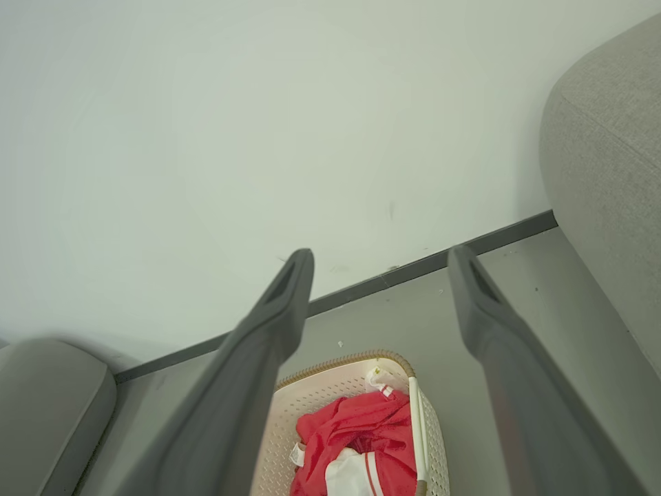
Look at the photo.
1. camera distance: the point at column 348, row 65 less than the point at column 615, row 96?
no
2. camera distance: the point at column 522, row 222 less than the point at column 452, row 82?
no
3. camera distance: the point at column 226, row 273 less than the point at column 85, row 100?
no
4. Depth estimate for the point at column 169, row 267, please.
799 millimeters
